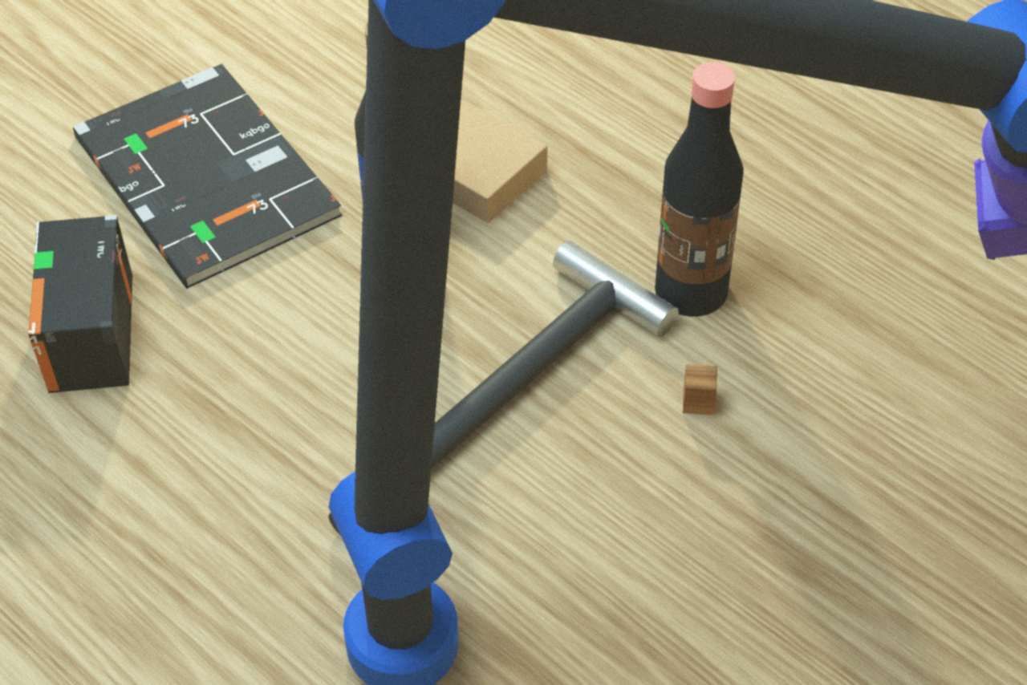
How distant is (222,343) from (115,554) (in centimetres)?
20.7

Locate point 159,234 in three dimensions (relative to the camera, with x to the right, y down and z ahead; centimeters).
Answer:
(-29.5, -9.0, 146.2)

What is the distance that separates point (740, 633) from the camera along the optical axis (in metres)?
1.231

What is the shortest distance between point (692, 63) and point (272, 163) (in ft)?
1.304

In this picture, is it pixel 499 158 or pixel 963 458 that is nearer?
pixel 963 458

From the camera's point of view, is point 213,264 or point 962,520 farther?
point 213,264

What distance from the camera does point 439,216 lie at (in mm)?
887

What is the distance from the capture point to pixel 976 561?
126.7cm

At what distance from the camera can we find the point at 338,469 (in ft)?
4.342

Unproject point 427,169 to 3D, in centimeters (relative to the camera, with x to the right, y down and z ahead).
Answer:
(-4.2, -8.4, 85.6)

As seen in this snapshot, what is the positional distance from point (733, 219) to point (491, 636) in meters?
0.371

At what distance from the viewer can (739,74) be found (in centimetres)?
160.2

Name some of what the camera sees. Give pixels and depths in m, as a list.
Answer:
- bottle (700,200): 1.314 m
- hammer (553,342): 1.370 m

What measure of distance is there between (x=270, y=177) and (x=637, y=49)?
369 mm

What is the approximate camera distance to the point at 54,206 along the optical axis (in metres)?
1.502

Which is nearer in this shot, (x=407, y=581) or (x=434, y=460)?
(x=407, y=581)

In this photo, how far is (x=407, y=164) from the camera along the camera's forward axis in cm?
85.1

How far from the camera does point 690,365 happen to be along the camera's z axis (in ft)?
4.404
